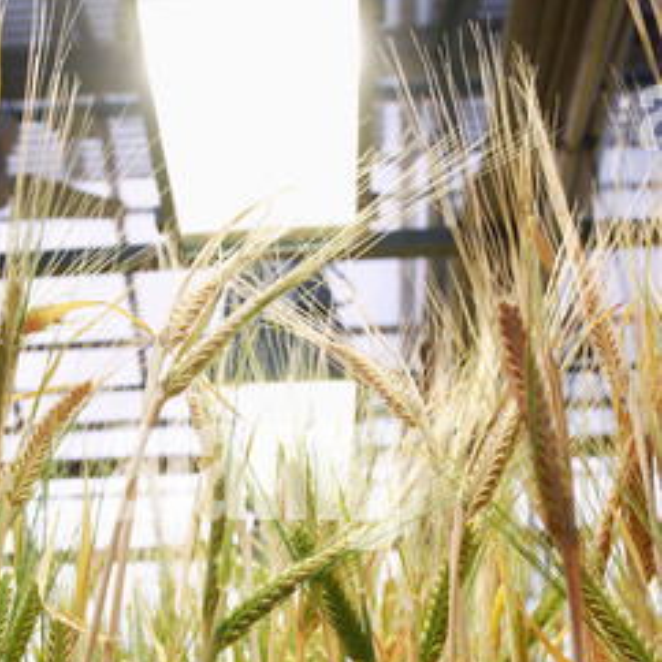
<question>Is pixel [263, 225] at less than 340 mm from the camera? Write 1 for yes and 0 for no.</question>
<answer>0</answer>
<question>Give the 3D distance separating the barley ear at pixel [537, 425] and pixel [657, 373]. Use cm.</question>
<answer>11.2 cm</answer>
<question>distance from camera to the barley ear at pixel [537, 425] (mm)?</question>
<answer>551 mm</answer>
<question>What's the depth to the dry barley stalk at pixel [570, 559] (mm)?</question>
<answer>551 mm</answer>
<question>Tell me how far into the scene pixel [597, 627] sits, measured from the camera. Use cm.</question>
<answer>62.3 cm</answer>
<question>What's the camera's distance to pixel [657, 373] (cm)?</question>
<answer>64.1 cm</answer>
